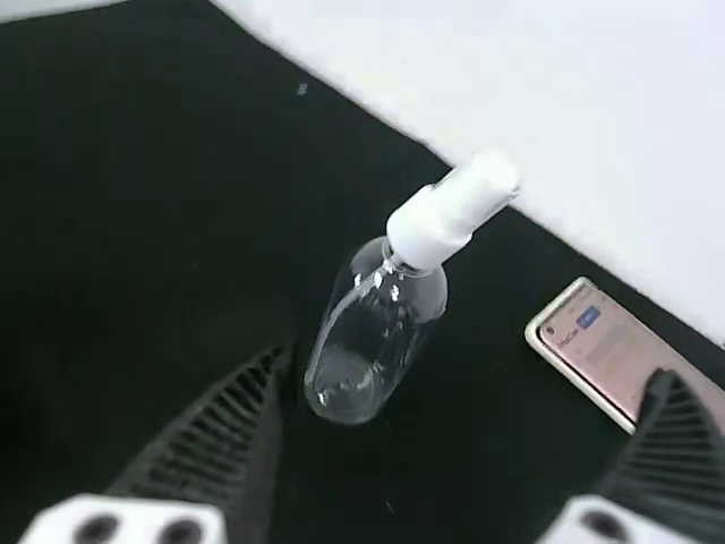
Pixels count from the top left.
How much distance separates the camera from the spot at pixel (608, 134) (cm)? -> 36.6cm
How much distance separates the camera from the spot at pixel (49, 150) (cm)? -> 29.9cm
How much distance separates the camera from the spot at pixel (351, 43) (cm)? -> 41.2cm
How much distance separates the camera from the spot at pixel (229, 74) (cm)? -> 37.1cm
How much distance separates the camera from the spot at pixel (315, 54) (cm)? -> 40.9cm
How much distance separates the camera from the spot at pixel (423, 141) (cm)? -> 39.3cm
